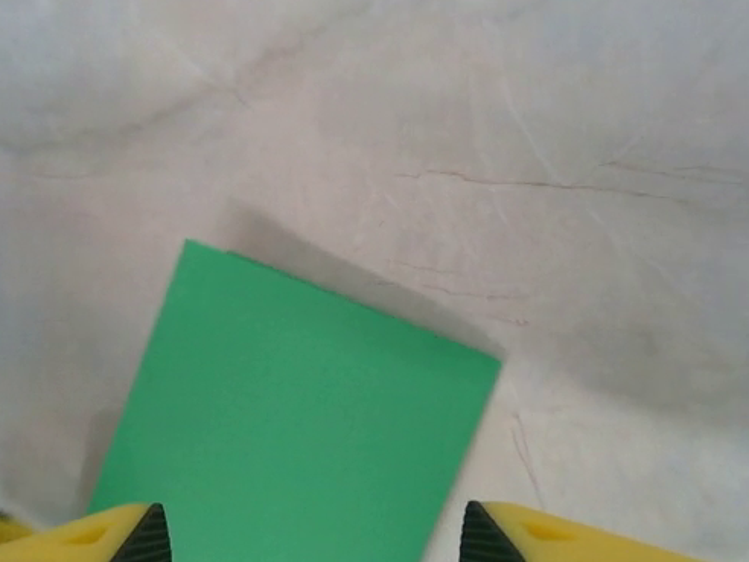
Laterally, the green paper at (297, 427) lies away from the gripper tips by 0.004 m left.
